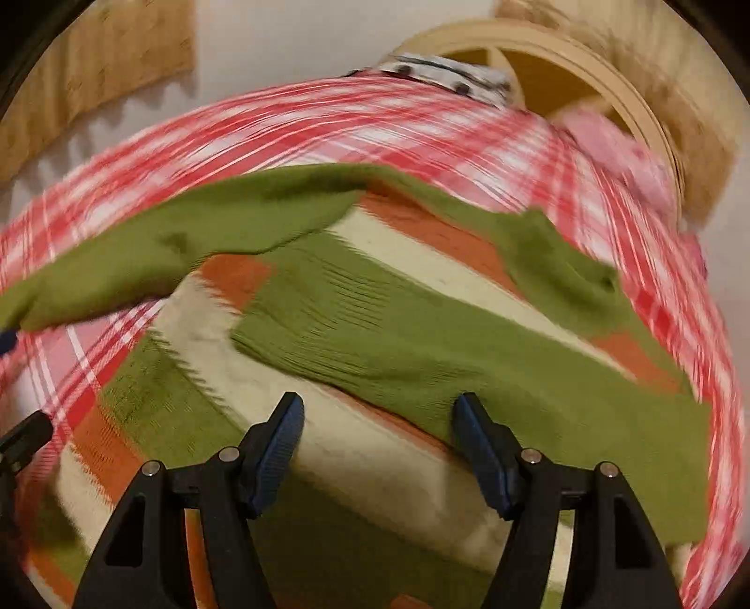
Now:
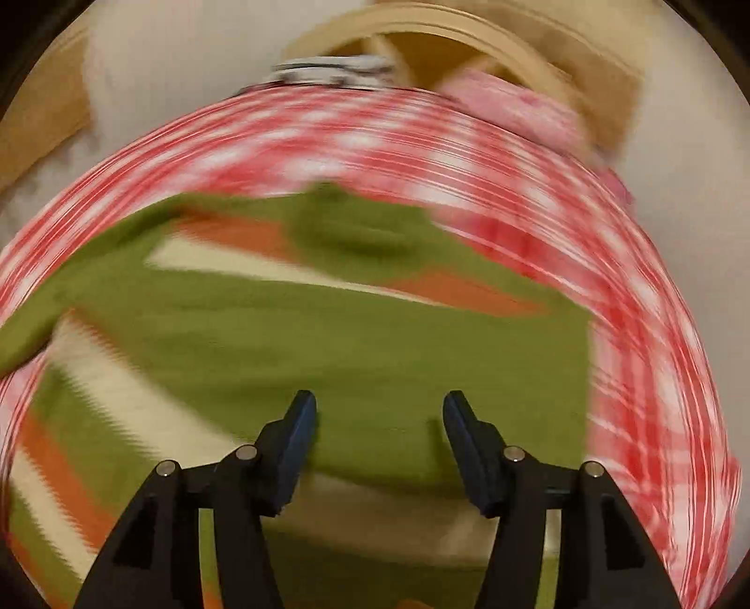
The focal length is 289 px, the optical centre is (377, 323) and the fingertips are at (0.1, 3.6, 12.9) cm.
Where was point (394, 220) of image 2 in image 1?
[602, 277]
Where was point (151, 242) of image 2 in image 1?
[332, 209]
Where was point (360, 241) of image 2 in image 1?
[571, 285]
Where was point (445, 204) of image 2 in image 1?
[607, 259]
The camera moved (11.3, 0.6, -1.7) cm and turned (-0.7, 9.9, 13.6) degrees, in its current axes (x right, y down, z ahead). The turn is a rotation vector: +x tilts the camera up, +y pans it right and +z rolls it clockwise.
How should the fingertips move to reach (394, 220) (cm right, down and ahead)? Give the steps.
In image 1: (602, 277)
Lens distortion: too large to triangulate
Estimated depth ≈ 23.2 cm
Right of the camera ≈ 1.4 cm
Down from the camera ≈ -8.6 cm
Offset = (right, down, depth) - fingertips = (1.4, -8.6, 23.2) - (0.1, 3.6, 12.9) = (1.3, -12.2, 10.3) cm
Between the fingers? no
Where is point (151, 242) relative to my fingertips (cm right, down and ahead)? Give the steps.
In image 1: (332, 209)
Lens distortion: too large to triangulate
Estimated depth ≈ 19.7 cm
Right of the camera ≈ -20.8 cm
Down from the camera ≈ -7.4 cm
Offset = (right, down, depth) - fingertips = (-20.8, -7.4, 19.7) - (0.1, 3.6, 12.9) = (-20.9, -11.0, 6.8) cm
Between the fingers? no
